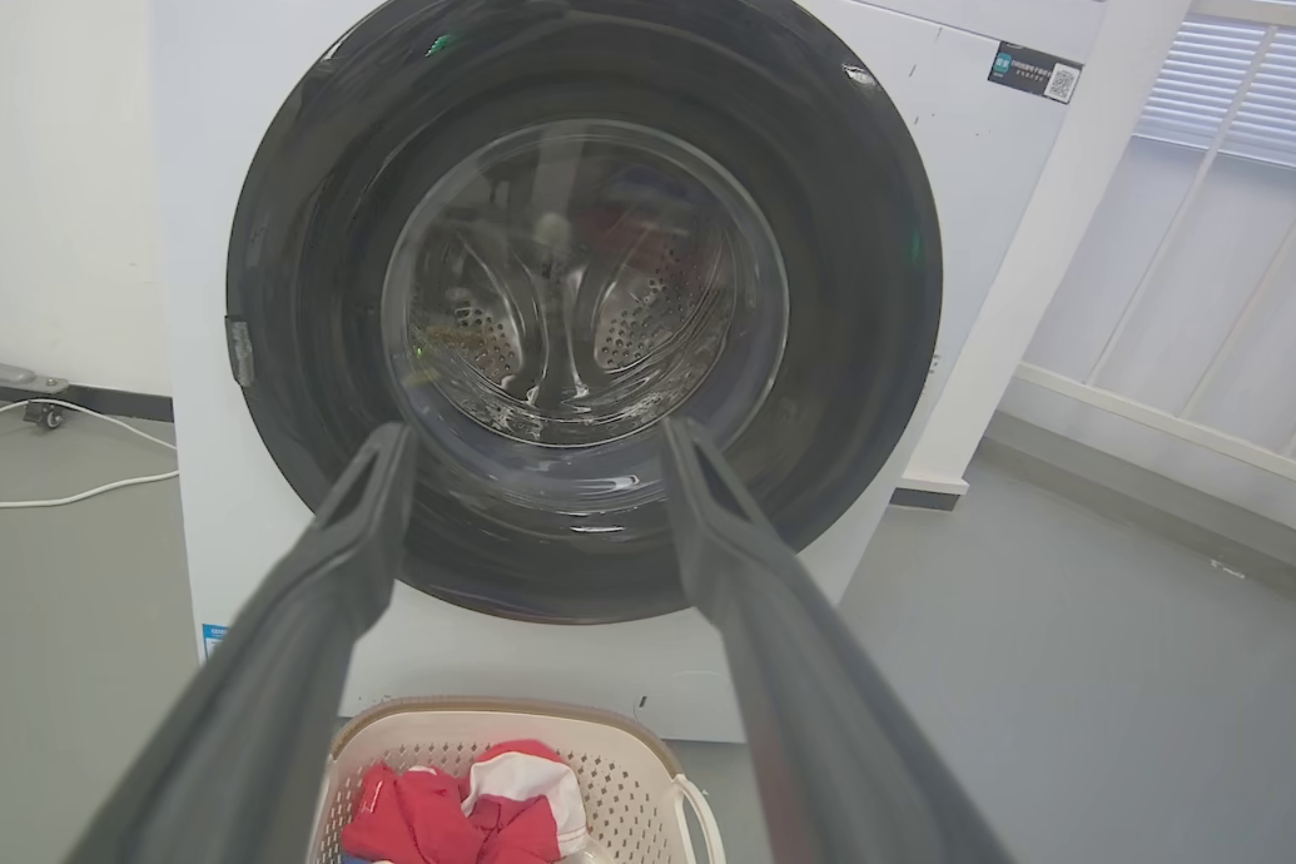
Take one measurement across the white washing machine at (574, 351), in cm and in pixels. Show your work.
Physical size ~ 60.3 cm
Edge pixels: (172, 351), (957, 351)
Size in pixels = 957 - 172 = 785 px
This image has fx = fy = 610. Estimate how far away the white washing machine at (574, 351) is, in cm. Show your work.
Depth = focal length * physical size / size in pixels = 610 * 60.3 / 785 = 46.9 cm
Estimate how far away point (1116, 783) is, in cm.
75.1
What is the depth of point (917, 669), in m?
0.89
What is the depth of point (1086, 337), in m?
1.59
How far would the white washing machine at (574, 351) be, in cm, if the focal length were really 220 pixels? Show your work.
Depth = focal length * physical size / size in pixels = 220 * 60.3 / 785 = 16.9 cm
